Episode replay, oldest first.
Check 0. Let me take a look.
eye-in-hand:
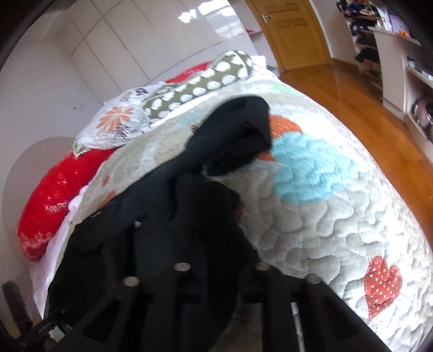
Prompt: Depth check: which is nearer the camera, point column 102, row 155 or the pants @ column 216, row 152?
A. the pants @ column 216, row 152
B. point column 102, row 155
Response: A

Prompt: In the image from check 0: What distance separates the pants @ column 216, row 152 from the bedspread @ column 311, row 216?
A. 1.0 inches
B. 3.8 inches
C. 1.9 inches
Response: B

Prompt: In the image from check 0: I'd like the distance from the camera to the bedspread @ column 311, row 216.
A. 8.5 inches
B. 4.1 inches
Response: B

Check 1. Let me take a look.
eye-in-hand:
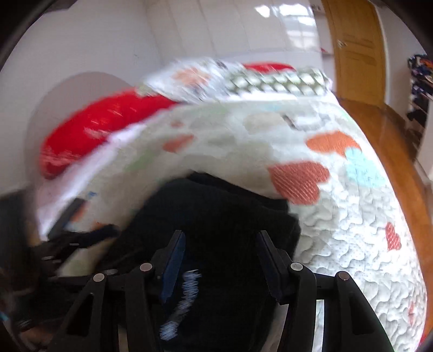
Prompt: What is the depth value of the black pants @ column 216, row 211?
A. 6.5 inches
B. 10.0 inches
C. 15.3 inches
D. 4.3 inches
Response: A

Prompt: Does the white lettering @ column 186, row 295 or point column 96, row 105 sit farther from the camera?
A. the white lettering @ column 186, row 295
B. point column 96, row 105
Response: B

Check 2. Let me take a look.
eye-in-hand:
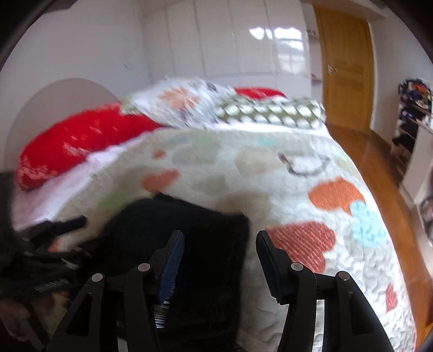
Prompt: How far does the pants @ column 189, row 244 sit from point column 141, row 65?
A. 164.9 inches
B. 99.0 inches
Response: B

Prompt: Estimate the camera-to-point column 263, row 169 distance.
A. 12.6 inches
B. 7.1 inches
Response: A

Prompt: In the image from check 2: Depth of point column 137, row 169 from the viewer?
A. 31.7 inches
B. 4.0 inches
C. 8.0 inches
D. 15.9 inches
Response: D

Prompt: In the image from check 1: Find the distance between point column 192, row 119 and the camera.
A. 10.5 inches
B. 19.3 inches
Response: B

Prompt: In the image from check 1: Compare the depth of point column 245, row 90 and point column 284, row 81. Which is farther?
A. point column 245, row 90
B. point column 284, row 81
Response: A

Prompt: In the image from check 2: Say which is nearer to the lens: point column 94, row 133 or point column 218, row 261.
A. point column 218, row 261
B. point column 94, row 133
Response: A

